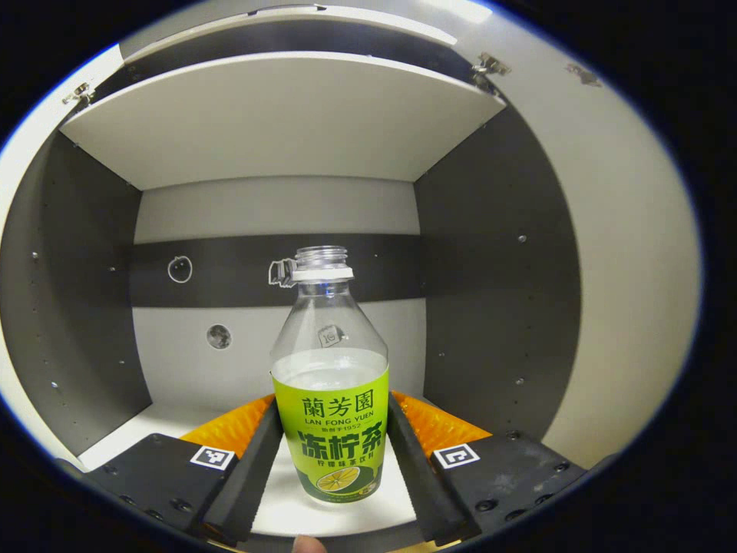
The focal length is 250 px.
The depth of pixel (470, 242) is 29.5 centimeters.
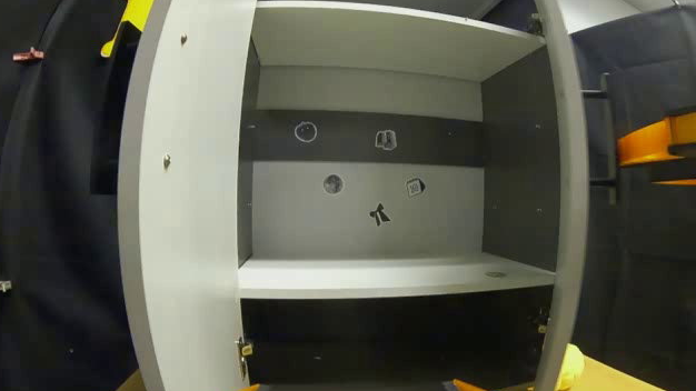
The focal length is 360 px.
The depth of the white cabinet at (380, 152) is 73.6 centimeters.
